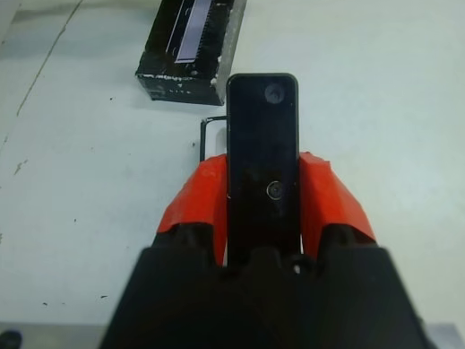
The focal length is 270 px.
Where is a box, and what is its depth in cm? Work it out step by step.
Pixel: (185, 62)
Edges: (155, 21), (237, 39)
Size in the image = √((237 - 155)² + (39 - 21)²) = 84 px
True size ≈ 5.7 cm
Depth = focal length × true size / size in the image = 270 × 5.7 / 84 = 18.3 cm
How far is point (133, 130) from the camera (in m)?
0.186
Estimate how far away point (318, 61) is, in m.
0.194
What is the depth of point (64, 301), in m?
0.150
